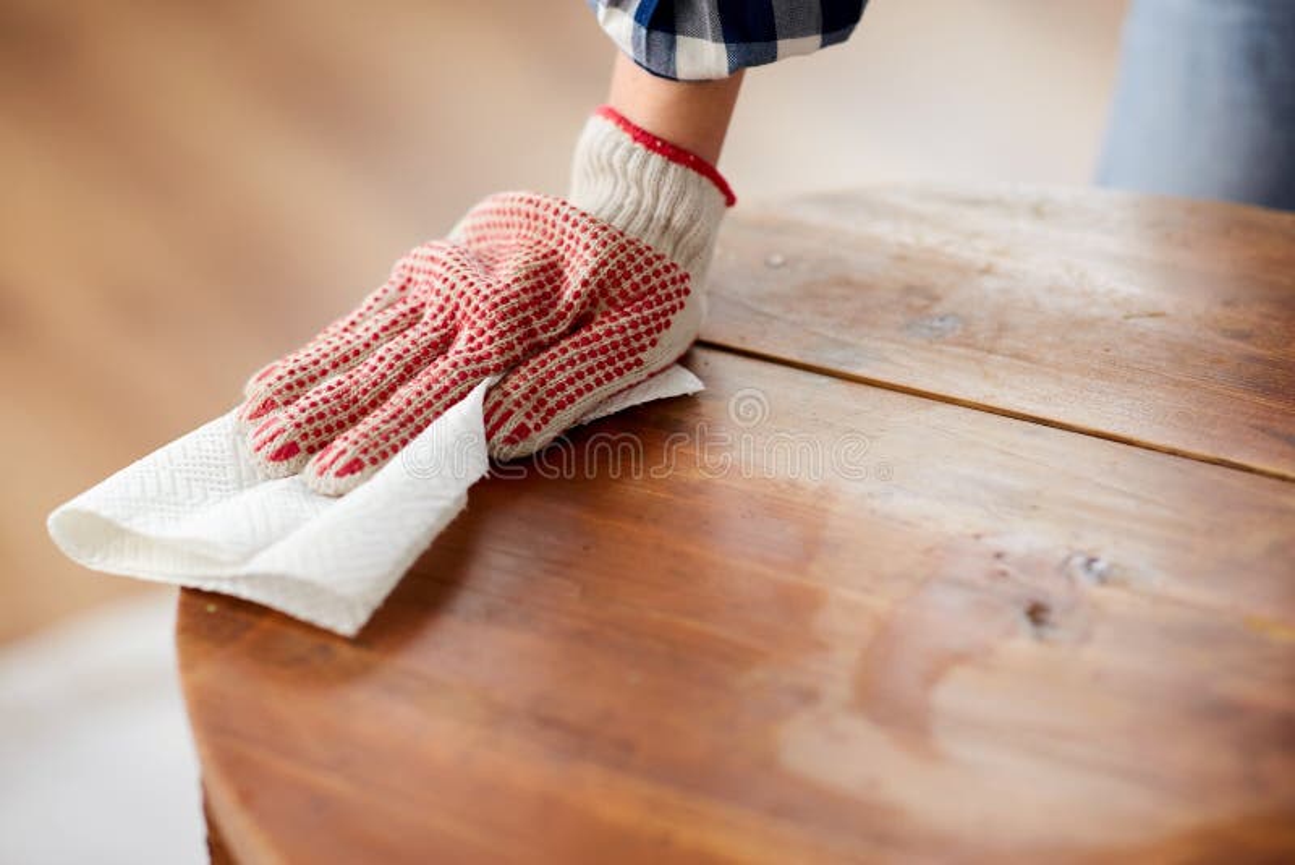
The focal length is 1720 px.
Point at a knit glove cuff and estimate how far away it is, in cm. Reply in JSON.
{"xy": [649, 190], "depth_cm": 72.6}
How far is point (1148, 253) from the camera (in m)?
0.810
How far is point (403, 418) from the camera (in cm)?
64.8
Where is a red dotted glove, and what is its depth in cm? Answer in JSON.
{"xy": [502, 319], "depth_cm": 67.0}
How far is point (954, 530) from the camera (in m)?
0.627
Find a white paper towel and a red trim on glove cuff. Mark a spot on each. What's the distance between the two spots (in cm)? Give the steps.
White paper towel: pixel (292, 522), depth ~ 61.4 cm
Red trim on glove cuff: pixel (669, 151), depth ~ 73.0 cm
Difference in the image plane ~ 20.4 cm
Depth difference = 73.0 - 61.4 = 11.6 cm
Straight-line distance = sqrt(difference in the image plane**2 + depth difference**2) = sqrt(20.4**2 + 11.6**2) = 23.5 cm
